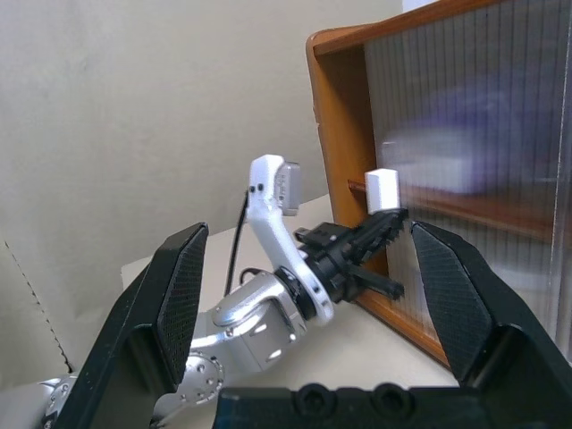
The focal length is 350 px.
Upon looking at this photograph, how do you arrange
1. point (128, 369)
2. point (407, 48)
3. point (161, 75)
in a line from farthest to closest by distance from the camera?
point (161, 75)
point (407, 48)
point (128, 369)

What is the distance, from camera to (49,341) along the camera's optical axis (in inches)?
31.50

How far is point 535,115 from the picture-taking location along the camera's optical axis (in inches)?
7.83

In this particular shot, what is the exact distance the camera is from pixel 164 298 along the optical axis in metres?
0.073

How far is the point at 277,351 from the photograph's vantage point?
0.251 meters

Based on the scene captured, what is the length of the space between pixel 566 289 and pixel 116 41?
0.820 m

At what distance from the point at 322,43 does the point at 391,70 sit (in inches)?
2.69

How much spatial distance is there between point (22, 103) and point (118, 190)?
0.242m

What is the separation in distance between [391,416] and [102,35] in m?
0.843

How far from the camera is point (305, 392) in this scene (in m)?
0.063

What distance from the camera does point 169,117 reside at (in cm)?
78.2

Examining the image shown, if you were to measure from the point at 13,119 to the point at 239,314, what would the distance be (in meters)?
0.711

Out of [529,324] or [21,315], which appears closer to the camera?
[529,324]

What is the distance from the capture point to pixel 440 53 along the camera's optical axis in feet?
0.793

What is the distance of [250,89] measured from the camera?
832mm

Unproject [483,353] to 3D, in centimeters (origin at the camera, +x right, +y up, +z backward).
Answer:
(4.1, -2.9, -7.1)

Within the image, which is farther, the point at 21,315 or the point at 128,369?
the point at 21,315

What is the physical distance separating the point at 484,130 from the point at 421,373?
0.225 meters

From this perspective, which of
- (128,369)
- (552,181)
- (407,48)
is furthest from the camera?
(407,48)

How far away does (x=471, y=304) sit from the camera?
7.5cm

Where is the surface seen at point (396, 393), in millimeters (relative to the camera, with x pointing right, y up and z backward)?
(21, -33, -63)

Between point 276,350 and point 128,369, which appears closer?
point 128,369

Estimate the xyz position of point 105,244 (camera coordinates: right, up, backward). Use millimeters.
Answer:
(-403, -70, -801)
